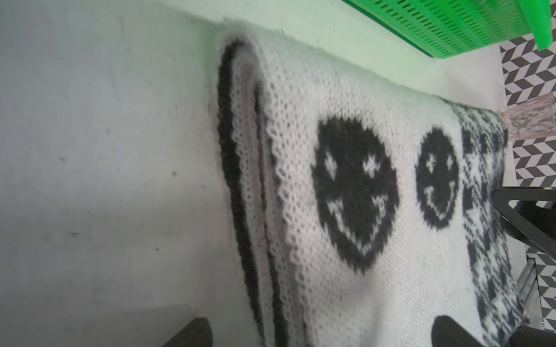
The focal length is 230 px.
1. How much distance separates the camera from point x=25, y=112? Roughly is fine.
83 mm
2. Is point x=494, y=29 nearer than 400 mm to the camera or not?
yep
3. Which is farther from the spot the photo was taken from, point x=144, y=17 or point x=30, y=46?
point x=144, y=17
4. Depth estimate for point x=353, y=48, please. Roughly is fine.
192 mm
5. Estimate the camera's range to point x=327, y=123. Roughly is fine.
96 mm
6. Let me check the distance from point x=30, y=46 to point x=25, y=112. Roughly is fine.
20 mm
7. is point x=69, y=135 closer than 210 mm to the camera
yep
8. how far point x=353, y=48 from point x=494, y=29
Roughly is fine.
149 mm
